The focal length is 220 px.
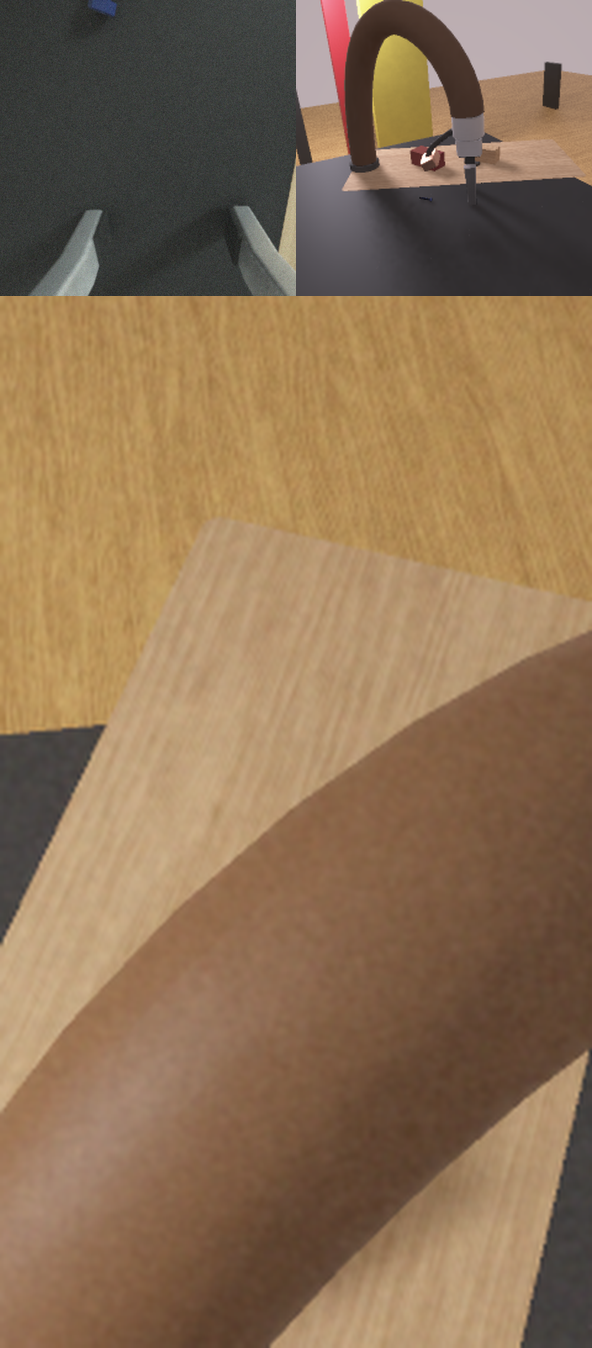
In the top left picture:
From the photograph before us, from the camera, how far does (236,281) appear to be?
14.6 cm

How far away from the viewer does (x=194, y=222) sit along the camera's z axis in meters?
0.12

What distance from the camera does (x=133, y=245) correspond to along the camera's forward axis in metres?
0.13

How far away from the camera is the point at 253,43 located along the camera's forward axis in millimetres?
80

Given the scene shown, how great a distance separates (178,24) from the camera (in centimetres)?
7.9

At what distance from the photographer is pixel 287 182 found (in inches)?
4.28

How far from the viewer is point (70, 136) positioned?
100mm
